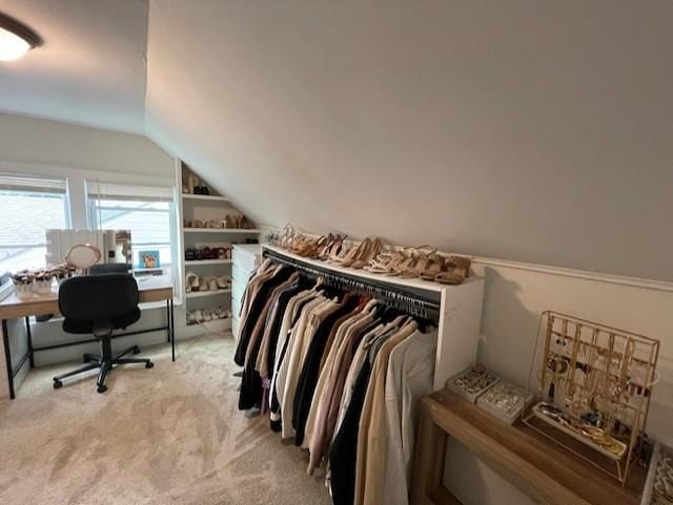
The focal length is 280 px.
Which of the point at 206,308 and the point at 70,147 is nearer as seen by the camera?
the point at 70,147

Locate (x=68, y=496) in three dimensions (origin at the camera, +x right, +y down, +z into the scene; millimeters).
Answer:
(-1342, 1223, 1424)

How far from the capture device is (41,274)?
220cm

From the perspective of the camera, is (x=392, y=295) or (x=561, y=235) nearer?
(x=561, y=235)

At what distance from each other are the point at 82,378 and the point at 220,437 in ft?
5.03

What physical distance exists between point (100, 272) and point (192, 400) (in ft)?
4.68

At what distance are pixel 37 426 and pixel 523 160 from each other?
3.05m

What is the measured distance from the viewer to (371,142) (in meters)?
1.10

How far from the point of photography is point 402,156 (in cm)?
108

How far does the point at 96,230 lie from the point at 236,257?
47.2 inches

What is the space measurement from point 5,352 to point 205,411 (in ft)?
5.07

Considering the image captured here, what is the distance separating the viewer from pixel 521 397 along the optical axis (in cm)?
115

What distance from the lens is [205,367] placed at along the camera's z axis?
2.63 metres

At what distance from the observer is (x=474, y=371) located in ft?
4.36

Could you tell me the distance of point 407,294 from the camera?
1412mm

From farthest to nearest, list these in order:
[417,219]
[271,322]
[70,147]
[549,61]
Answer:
[70,147]
[271,322]
[417,219]
[549,61]

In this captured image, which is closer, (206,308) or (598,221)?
(598,221)

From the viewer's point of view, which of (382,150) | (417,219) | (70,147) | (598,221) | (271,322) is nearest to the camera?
(598,221)

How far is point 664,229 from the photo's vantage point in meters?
0.76

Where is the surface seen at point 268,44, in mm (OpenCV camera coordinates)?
(-228, -699, 954)

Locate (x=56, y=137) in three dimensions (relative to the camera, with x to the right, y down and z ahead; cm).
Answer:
(-249, -103, 252)

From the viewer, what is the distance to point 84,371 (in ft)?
7.88

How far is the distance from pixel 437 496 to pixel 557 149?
156cm
